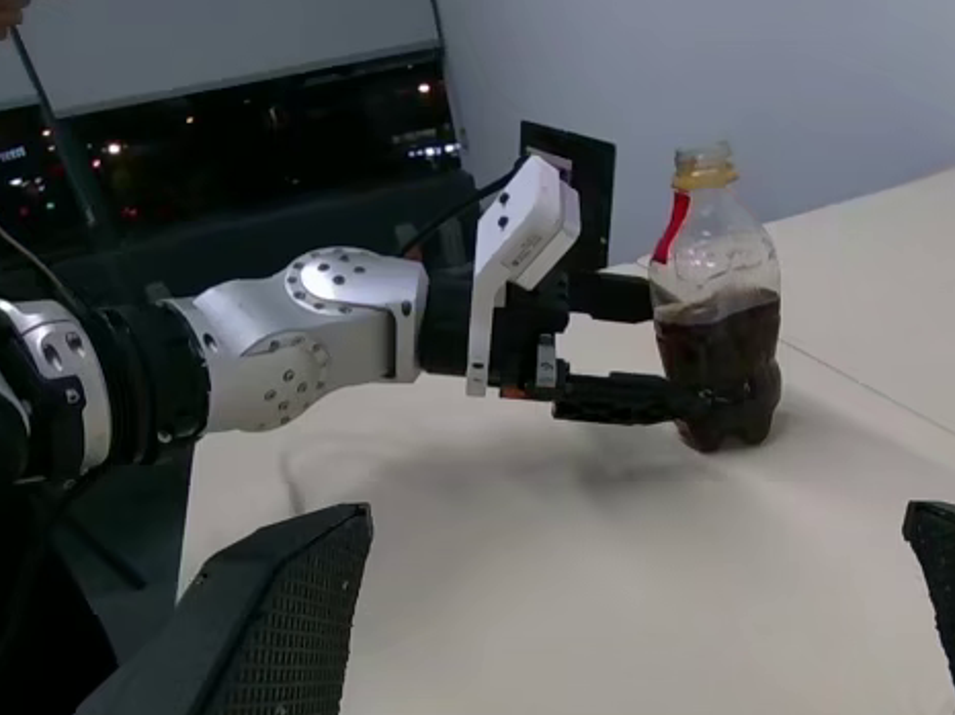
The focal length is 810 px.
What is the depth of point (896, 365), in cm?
49.2
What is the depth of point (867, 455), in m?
0.420
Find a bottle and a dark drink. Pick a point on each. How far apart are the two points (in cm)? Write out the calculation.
Bottle: pixel (716, 275), depth ≈ 38.6 cm
Dark drink: pixel (720, 339), depth ≈ 39.8 cm
Offset in the image plane ≈ 2.9 cm
Depth offset = 39.8 − 38.6 = 1.2 cm
Total distance = √(offset in the image plane² + depth offset²) = √(2.9² + 1.2²) = 3.1 cm
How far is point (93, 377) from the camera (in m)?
0.325
